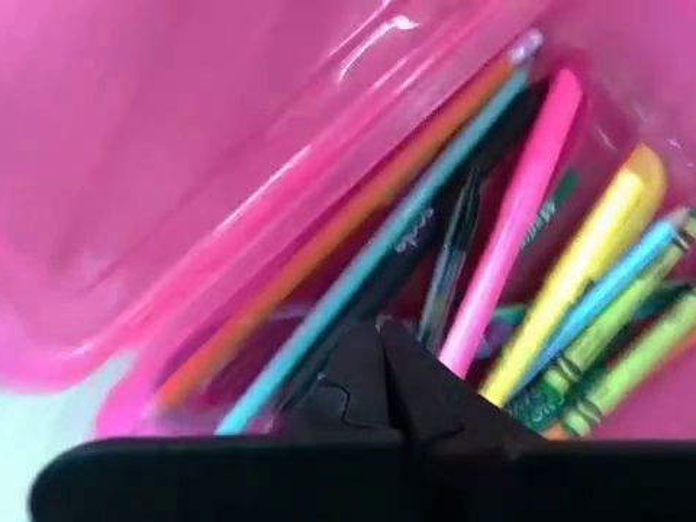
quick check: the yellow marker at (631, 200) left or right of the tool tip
Right.
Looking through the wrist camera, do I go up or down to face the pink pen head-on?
Up.
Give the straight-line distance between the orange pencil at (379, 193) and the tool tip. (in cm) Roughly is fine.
Approximately 6cm.
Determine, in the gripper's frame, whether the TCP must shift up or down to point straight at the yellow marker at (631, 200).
Up.
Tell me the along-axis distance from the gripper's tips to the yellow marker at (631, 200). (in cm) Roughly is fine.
Approximately 6cm.
